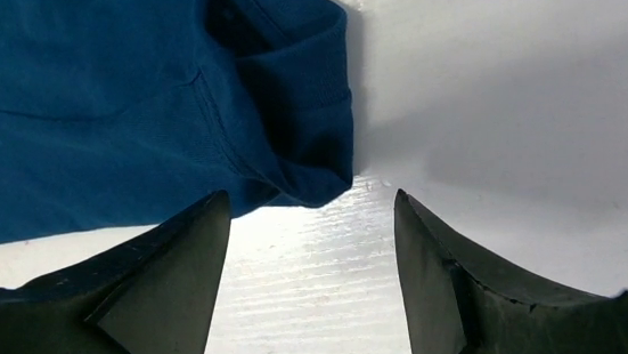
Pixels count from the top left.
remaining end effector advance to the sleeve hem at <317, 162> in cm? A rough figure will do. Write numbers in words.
Two centimetres
